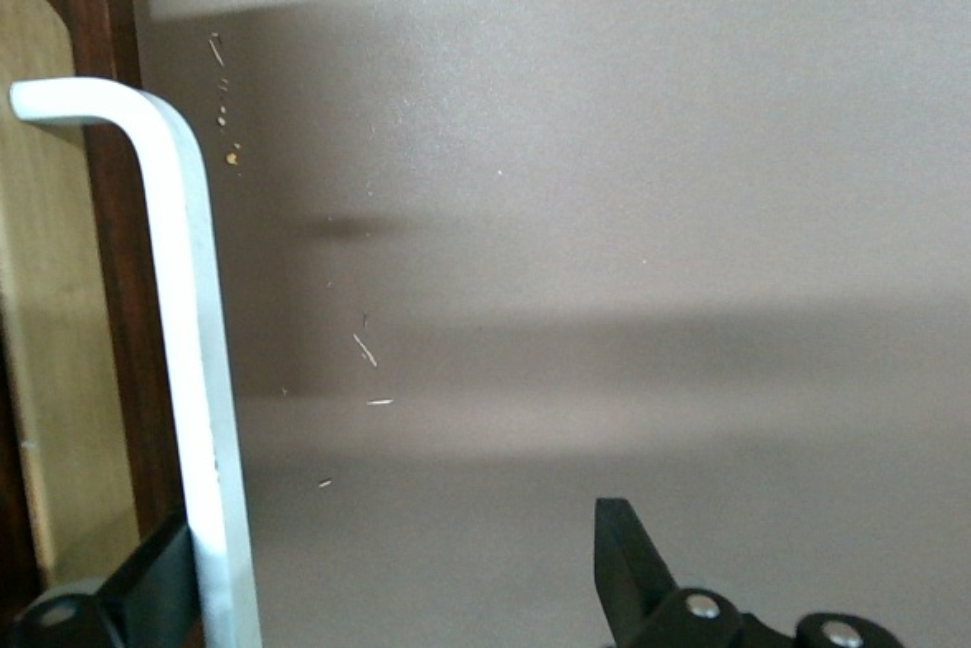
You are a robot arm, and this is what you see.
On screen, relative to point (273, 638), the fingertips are higher.
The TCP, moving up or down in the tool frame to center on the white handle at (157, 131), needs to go 93 millimetres up.
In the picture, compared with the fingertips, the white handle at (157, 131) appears higher.
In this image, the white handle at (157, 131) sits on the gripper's left.
